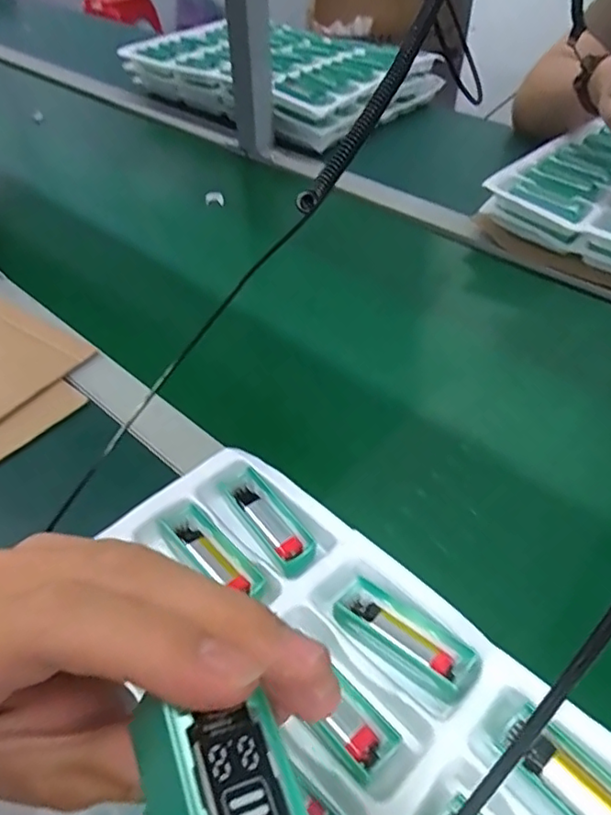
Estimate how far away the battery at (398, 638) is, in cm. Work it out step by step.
Edge pixels: (354, 599), (453, 672)
True size ≈ 7.1 cm
Size in the image = sqrt((453 - 354)^2 + (672 - 599)^2) = 123 px
Focal length ≈ 580 px
Depth = focal length * true size / size in the image = 580 * 7.1 / 123 = 33.5 cm
